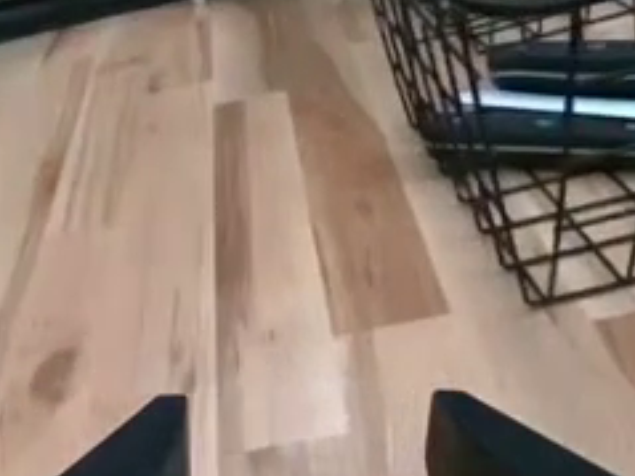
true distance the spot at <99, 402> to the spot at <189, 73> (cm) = 30
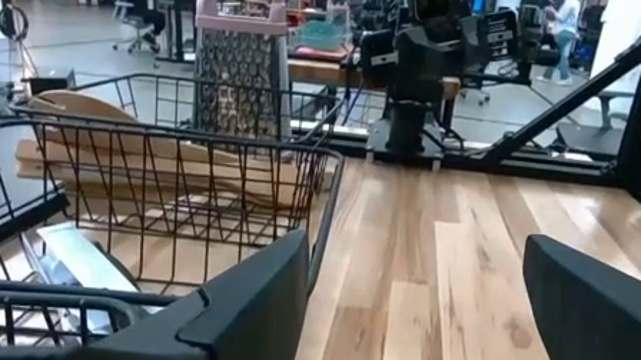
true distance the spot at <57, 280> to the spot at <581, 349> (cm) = 38
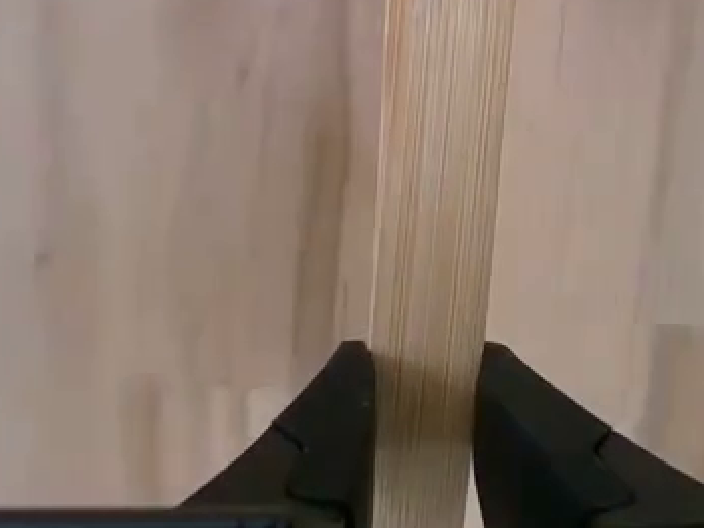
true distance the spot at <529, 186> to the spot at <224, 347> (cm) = 8
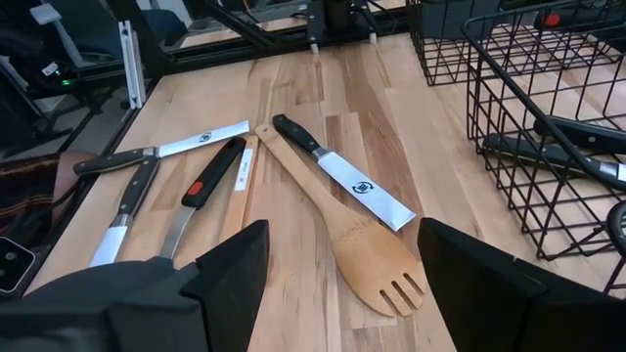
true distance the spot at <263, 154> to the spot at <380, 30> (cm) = 35
